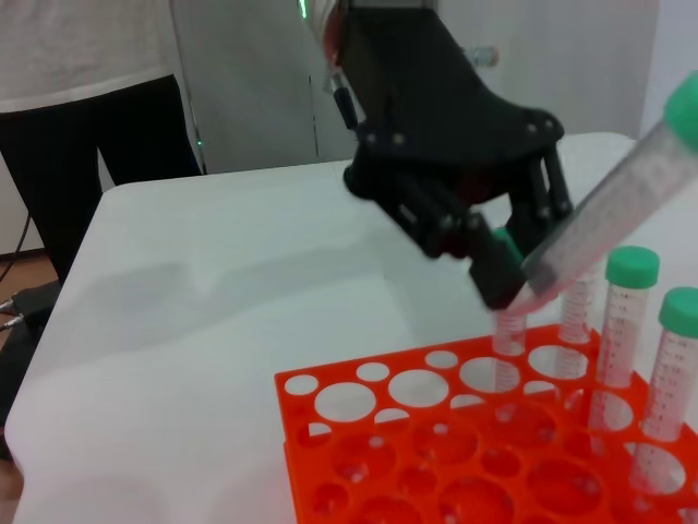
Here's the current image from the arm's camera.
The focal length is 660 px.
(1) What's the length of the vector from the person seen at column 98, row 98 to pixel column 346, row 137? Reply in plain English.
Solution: Between the person seen at column 98, row 98 and pixel column 346, row 137, the distance is 0.823 m.
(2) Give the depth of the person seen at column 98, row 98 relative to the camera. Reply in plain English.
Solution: From the lens, the person seen at column 98, row 98 is about 1.108 m away.
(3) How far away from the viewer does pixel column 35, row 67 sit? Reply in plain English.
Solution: The camera sees pixel column 35, row 67 at a depth of 1.018 m.
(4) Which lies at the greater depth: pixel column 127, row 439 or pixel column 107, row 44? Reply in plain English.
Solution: Ranking pixel column 127, row 439 and pixel column 107, row 44 by depth, the farther comes out as pixel column 107, row 44.
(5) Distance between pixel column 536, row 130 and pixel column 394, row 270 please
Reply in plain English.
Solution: distance from pixel column 536, row 130 to pixel column 394, row 270 is roughly 0.290 m
